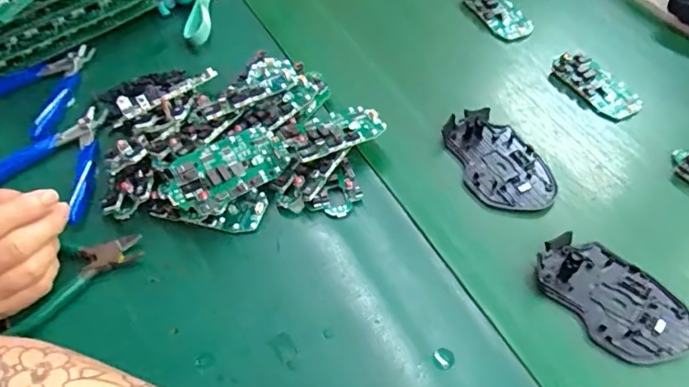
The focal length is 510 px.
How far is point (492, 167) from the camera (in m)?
0.436
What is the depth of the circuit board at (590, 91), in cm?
49.7
